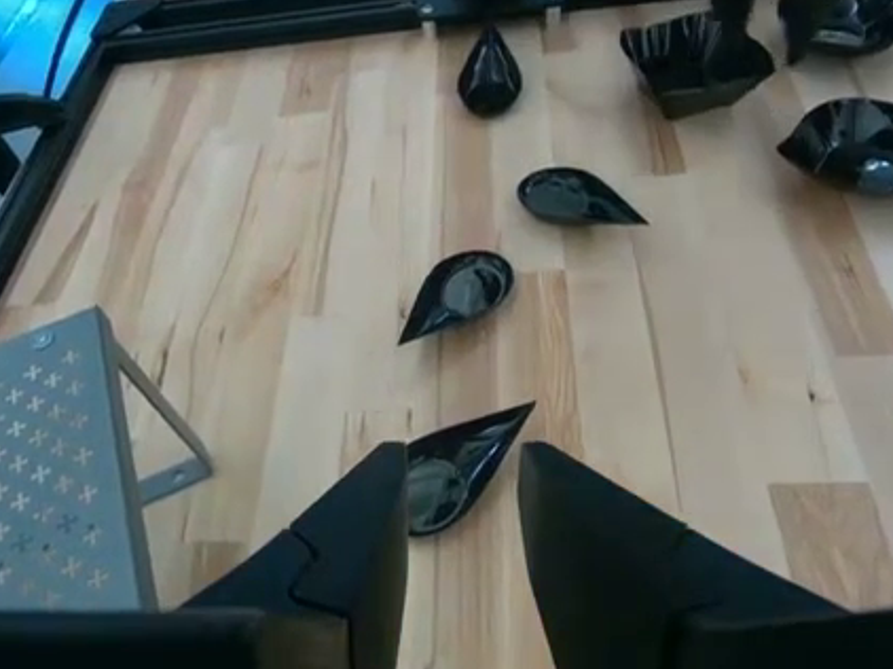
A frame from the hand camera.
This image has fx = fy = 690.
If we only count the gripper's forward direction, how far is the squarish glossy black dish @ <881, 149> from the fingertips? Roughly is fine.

13in.

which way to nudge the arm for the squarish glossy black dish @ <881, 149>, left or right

Right.

